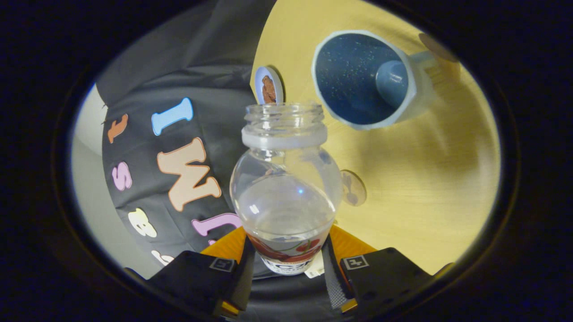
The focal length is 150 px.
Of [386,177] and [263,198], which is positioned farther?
[386,177]

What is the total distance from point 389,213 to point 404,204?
0.041 m

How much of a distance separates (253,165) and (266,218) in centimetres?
3.3

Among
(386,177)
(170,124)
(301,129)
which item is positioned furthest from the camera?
(170,124)

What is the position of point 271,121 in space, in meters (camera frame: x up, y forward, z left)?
(0.024, 0.064, 0.008)

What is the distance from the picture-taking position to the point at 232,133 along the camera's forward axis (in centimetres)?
67.2

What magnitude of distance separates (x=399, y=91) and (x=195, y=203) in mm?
834

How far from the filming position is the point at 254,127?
0.221 ft

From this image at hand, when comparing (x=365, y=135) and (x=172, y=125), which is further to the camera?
(x=172, y=125)

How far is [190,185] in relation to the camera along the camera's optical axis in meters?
0.602

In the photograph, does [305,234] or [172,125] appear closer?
[305,234]

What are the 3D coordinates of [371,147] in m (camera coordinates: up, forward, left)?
(0.034, 0.197, -0.124)

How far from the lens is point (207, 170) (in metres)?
0.634

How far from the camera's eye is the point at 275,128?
0.064m

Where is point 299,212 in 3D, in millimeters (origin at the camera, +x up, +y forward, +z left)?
(-27, 72, -5)

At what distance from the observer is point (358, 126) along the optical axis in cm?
9.6

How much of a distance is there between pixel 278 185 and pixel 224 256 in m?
0.073

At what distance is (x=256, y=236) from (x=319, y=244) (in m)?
0.047

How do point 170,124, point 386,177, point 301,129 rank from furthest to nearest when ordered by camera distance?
1. point 170,124
2. point 386,177
3. point 301,129

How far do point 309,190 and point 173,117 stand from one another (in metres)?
0.878

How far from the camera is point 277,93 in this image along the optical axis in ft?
1.121

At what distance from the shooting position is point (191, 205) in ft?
1.963

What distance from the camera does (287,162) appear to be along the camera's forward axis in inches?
2.79
